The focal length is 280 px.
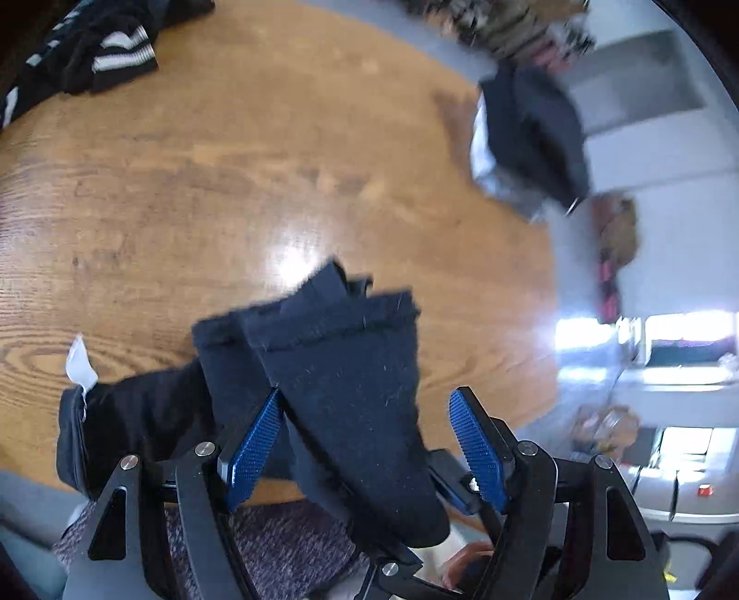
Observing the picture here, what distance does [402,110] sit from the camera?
32.0cm

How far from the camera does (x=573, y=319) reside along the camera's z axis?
154.8 cm

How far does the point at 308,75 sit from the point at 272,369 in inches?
13.67

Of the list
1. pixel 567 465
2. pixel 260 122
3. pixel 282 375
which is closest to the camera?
pixel 567 465

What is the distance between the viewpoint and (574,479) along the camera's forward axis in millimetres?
60

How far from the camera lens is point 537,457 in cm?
6.5

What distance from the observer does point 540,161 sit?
0.297 meters

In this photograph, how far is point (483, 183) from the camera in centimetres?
36.9

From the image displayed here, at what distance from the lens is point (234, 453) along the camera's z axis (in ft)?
0.228

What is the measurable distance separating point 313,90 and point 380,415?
1.132ft

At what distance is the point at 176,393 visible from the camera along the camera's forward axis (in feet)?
0.564

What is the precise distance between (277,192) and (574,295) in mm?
1995

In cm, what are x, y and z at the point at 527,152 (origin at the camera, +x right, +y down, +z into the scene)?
(21.1, -21.3, 28.7)

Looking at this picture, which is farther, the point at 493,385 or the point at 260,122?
the point at 493,385

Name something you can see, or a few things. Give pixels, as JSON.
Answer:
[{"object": "striped garment", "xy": [111, 56]}, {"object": "white tag", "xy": [79, 365]}]

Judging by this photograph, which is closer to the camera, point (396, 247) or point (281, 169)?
point (281, 169)

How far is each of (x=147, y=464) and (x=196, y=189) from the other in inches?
8.76

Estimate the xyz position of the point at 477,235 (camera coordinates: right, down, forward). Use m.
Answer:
(0.155, -0.111, 0.367)
